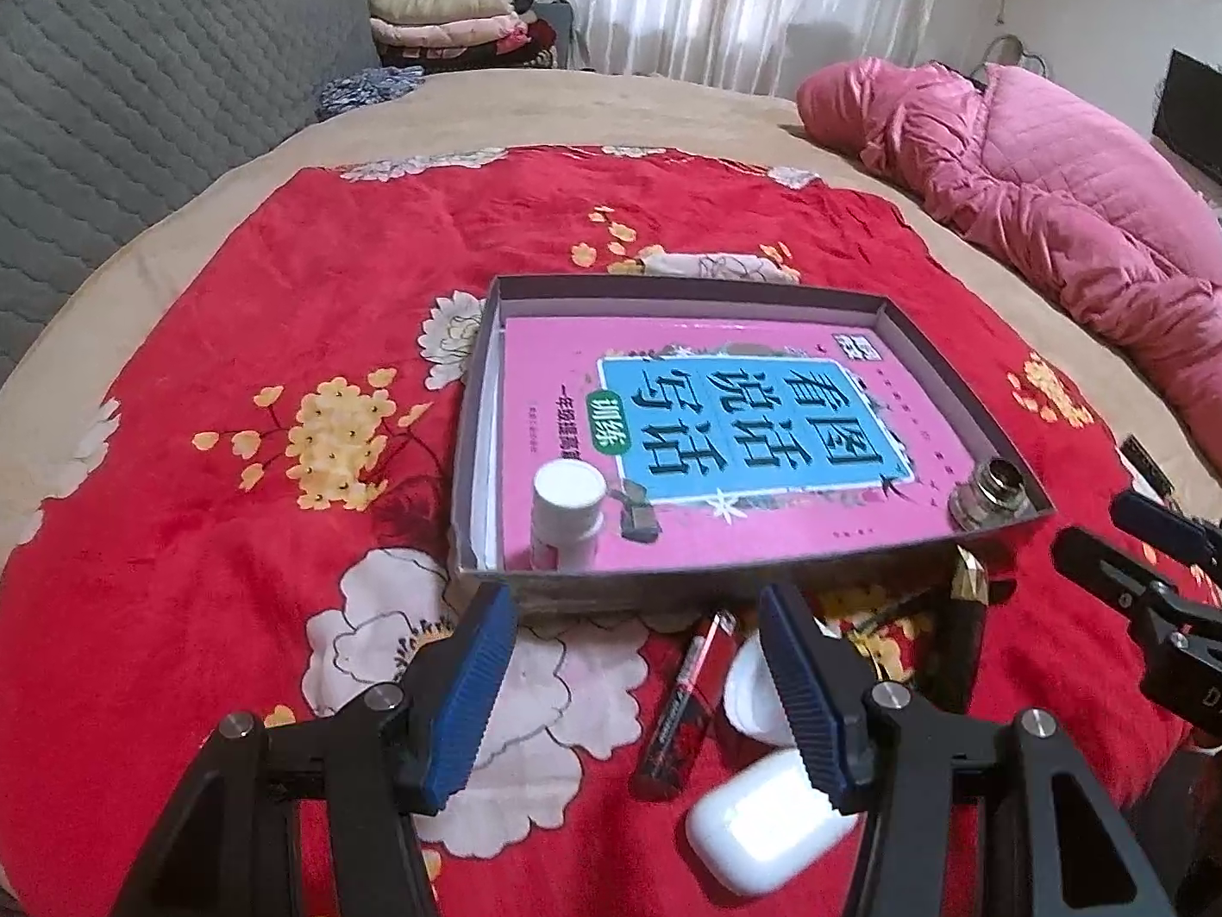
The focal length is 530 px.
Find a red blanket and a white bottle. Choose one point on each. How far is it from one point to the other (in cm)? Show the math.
Red blanket: at (203, 569), depth ~ 17.5 cm
White bottle: at (567, 488), depth ~ 18.4 cm
Offset across the image ~ 17.6 cm
Depth offset = 18.4 - 17.5 = 0.9 cm
Total distance = sqrt(offset across the image**2 + depth offset**2) = sqrt(17.6**2 + 0.9**2) = 17.6 cm
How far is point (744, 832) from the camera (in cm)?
13.6
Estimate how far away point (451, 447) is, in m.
0.255
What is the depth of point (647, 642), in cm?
20.3
